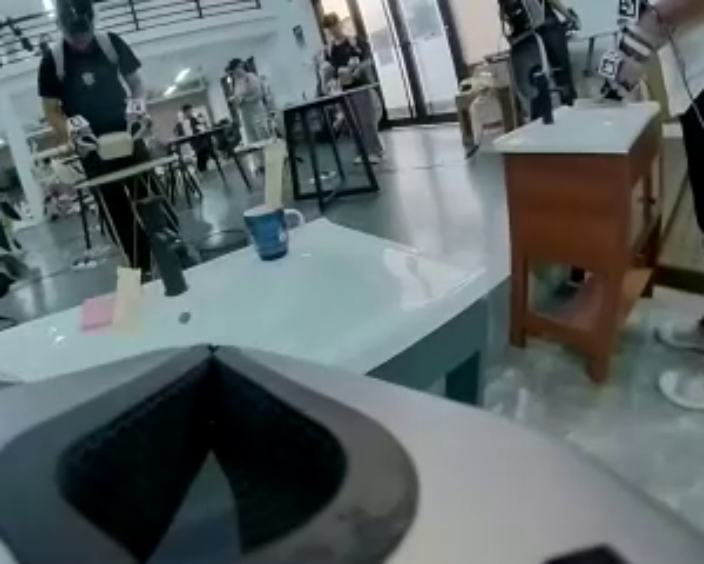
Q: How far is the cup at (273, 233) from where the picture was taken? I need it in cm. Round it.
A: 61 centimetres.
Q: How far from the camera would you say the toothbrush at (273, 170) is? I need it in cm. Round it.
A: 62 centimetres.
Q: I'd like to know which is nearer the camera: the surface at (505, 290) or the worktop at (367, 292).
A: The worktop at (367, 292).
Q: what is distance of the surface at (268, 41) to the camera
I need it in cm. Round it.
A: 546 centimetres.
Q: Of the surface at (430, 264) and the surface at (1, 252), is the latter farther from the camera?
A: Yes.
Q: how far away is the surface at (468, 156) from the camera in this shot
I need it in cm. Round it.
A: 300 centimetres.
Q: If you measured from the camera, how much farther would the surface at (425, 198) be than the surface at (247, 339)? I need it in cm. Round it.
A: 183 centimetres.
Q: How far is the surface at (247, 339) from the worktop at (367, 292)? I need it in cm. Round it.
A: 17 centimetres.
